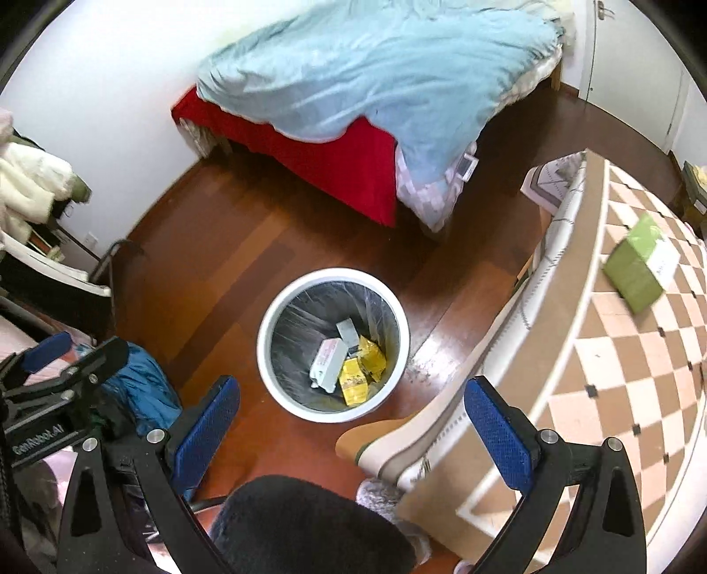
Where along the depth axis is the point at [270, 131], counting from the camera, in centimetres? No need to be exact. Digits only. 75
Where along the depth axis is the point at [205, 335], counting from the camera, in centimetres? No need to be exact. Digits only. 82
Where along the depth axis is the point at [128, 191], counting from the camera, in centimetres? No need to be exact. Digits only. 109
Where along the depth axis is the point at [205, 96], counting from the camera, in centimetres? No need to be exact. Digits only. 83
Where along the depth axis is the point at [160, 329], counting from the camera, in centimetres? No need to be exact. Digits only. 89
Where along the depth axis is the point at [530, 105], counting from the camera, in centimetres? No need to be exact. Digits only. 106
